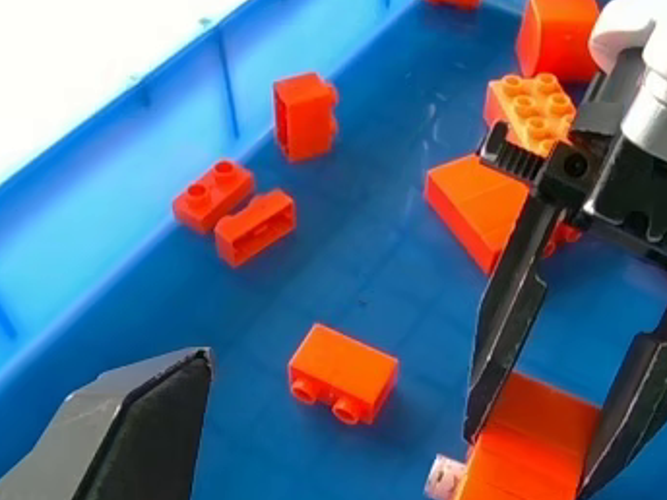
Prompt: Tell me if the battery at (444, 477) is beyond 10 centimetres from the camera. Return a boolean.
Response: True

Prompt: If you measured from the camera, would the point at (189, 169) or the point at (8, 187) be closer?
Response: The point at (8, 187)

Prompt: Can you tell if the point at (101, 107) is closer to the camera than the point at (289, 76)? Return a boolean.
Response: True

